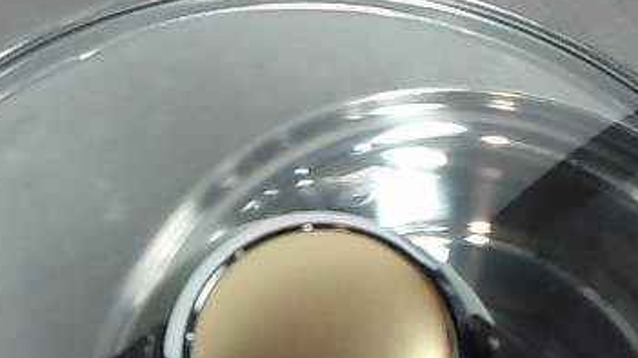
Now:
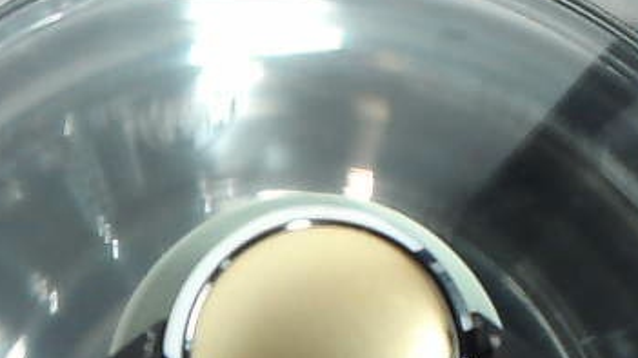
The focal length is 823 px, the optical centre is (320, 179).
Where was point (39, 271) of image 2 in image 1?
hidden
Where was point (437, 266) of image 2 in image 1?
moved
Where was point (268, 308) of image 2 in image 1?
moved
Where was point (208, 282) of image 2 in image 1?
moved
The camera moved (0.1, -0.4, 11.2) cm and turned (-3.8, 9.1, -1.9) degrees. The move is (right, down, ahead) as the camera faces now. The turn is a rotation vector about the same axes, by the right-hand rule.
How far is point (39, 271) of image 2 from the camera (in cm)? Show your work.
Same point in image 1: hidden, so can't triangulate
Estimated depth: about 18.8 cm
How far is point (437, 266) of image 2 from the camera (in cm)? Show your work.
Same point in image 1: it moved, so can't triangulate
Estimated depth: about 11.9 cm
